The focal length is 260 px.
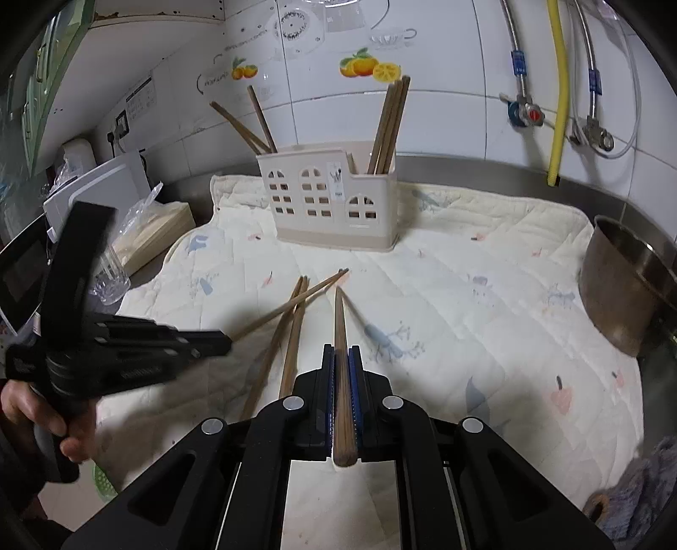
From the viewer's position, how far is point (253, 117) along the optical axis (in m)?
0.419

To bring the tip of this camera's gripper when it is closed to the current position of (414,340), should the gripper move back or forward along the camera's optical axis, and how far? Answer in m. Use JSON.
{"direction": "forward", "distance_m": 0.098}

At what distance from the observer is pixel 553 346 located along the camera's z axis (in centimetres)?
18.6

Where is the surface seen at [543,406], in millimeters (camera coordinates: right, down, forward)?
(167, 96, 145)

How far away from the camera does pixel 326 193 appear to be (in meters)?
0.324

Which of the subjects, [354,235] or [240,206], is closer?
[354,235]

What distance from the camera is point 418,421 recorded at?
64 millimetres

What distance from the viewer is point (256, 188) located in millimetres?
459

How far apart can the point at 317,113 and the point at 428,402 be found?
459mm

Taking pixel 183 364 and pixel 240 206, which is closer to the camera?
pixel 183 364

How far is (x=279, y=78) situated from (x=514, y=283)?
50.4 centimetres

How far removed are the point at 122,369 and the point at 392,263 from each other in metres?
0.304

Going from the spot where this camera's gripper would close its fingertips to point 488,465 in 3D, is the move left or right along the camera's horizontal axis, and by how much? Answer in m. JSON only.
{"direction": "right", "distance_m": 0.035}

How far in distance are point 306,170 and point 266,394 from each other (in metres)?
0.266

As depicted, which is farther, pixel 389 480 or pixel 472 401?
pixel 472 401

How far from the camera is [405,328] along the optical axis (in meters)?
0.240

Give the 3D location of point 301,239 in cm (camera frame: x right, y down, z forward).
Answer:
(-5.6, -7.4, 39.3)

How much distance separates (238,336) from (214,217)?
37.4cm

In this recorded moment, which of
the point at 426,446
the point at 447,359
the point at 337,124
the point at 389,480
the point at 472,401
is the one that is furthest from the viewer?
the point at 337,124

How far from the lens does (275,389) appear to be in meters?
0.202

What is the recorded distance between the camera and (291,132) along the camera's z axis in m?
0.422

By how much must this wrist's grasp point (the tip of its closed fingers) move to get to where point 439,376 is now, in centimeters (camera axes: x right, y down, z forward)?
(8.2, 3.6, 6.4)

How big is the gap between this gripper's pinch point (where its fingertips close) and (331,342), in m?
0.110

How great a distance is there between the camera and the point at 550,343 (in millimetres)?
191

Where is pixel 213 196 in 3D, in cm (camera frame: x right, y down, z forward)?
(-28.0, -20.5, 51.6)

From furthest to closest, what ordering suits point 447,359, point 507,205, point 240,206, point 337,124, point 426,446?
point 240,206 > point 337,124 > point 507,205 > point 447,359 > point 426,446

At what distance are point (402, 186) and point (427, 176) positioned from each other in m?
0.046
